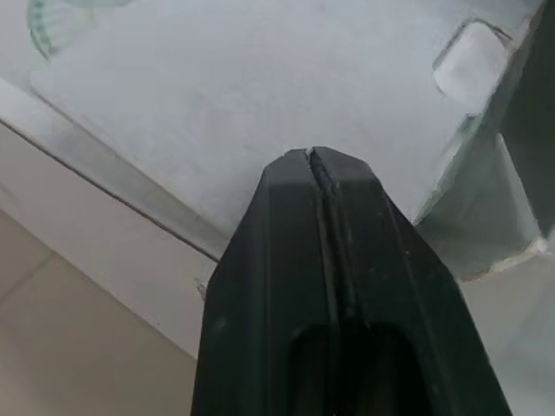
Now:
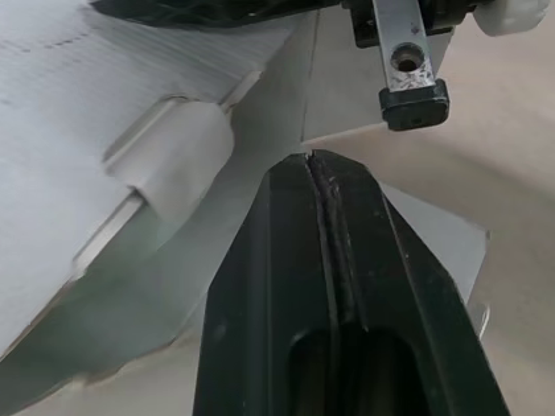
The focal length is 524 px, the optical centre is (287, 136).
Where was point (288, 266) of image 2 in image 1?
on the gripper
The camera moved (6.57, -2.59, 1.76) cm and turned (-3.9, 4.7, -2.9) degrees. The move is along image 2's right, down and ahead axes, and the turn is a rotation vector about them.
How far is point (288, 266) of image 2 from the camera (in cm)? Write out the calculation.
In image 1: it moves with the camera, so can't triangulate
Depth by eye ≈ 6.3 cm
